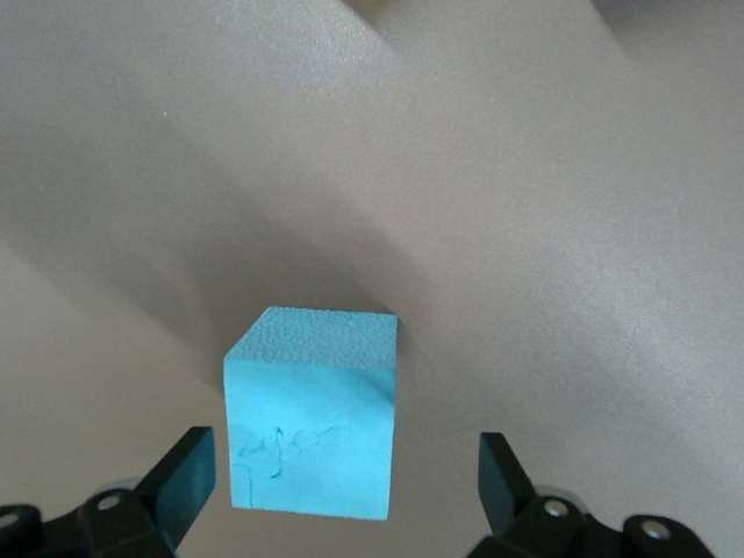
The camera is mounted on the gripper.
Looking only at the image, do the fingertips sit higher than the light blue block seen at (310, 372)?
No.
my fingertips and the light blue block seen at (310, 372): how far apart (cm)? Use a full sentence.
Measured at the fingertips, my distance to the light blue block seen at (310, 372) is 3.7 centimetres.
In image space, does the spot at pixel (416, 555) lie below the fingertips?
Yes.
